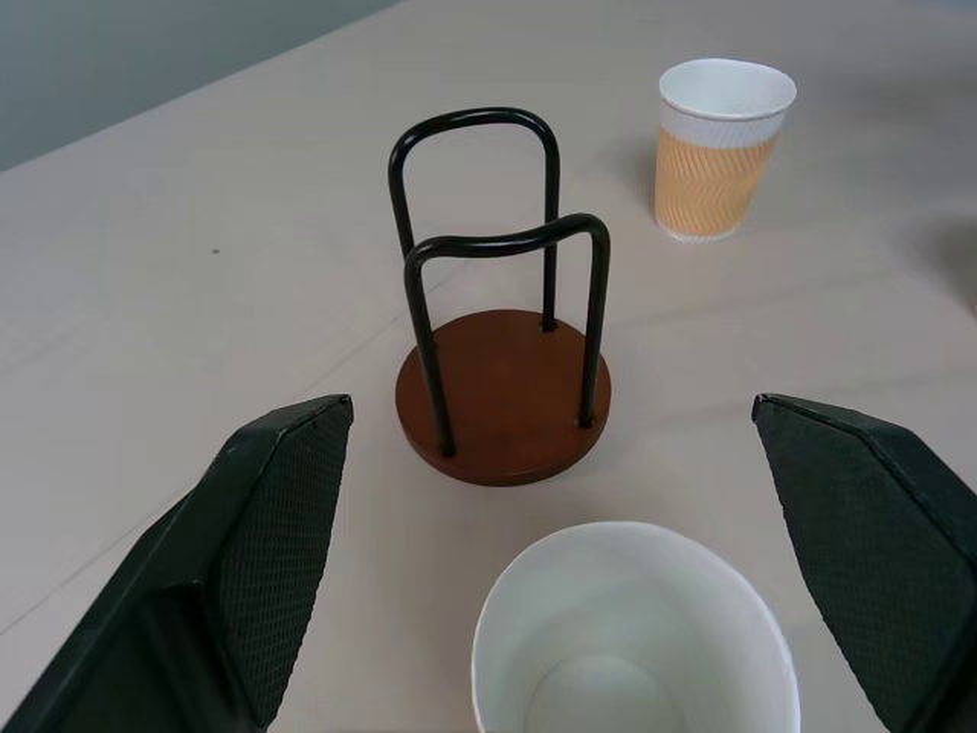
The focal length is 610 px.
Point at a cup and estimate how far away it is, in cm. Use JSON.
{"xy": [619, 626], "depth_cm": 18.8}
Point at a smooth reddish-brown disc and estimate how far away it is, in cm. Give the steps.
Location: (510, 374)
Endpoints: (396, 397), (609, 397)
Apparent size = 609 − 396 = 213 px
Real size ≈ 10.3 cm
Depth = focal length × real size / apparent size = 610 × 10.3 / 213 = 29.5 cm
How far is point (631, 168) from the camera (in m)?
0.429
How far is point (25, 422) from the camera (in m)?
0.332
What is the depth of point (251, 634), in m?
0.065
